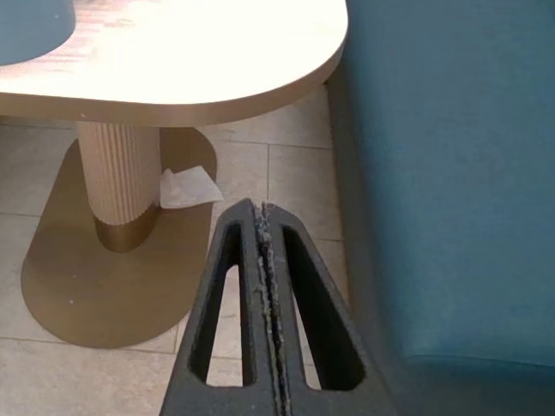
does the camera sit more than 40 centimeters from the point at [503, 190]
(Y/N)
Y
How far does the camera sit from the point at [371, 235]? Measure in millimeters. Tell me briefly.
In camera coordinates, the point at [371, 235] has a depth of 803 millimeters.
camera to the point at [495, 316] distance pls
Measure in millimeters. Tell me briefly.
The point at [495, 316] sits 656 millimeters from the camera.
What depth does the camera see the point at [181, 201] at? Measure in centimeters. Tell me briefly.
Along the camera's viewing axis, the point at [181, 201] is 131.8 centimeters out.
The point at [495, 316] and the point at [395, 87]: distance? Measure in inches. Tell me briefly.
The 3D distance between the point at [495, 316] and the point at [395, 87] comes to 17.5 inches.
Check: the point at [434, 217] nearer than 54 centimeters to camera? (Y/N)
N
